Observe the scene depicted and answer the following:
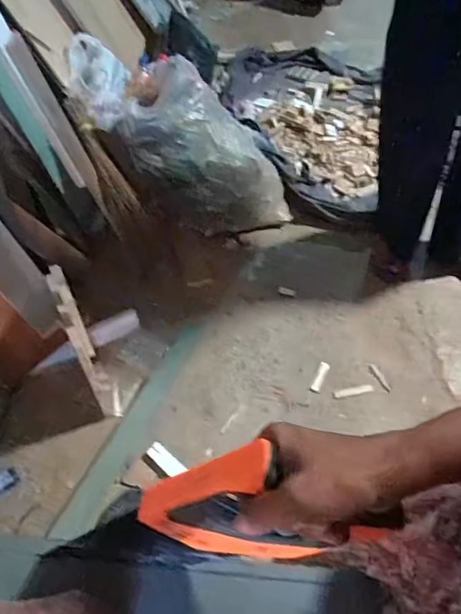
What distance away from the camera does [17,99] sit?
122.4cm

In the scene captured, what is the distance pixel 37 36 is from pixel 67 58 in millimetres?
113

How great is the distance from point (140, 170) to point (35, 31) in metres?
0.532

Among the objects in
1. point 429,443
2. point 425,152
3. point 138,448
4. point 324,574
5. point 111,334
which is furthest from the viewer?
point 425,152

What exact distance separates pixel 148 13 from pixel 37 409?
1.801 metres

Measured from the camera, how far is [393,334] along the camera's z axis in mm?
1462

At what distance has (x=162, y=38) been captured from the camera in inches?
82.25

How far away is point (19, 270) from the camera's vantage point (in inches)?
54.66

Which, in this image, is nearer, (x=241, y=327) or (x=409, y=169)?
(x=241, y=327)

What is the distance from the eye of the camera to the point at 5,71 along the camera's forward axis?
113.8 centimetres

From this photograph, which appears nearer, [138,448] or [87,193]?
[138,448]

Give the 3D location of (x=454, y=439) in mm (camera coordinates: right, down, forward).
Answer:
(131, 76, 298)

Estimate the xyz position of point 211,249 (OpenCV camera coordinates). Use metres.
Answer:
(-0.067, -0.202, 1.656)

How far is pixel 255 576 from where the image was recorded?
44.0 cm

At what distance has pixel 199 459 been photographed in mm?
1253

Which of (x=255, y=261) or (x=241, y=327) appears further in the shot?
(x=255, y=261)

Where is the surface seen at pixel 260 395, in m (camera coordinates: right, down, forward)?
(0.080, 0.238, 1.348)

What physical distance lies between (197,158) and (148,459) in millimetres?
895

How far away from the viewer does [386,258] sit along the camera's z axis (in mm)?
1678

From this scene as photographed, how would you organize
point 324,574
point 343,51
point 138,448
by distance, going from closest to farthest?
1. point 324,574
2. point 138,448
3. point 343,51

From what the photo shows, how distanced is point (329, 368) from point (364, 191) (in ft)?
2.441

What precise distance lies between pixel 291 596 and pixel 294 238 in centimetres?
136.3

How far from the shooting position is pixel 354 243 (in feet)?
5.582
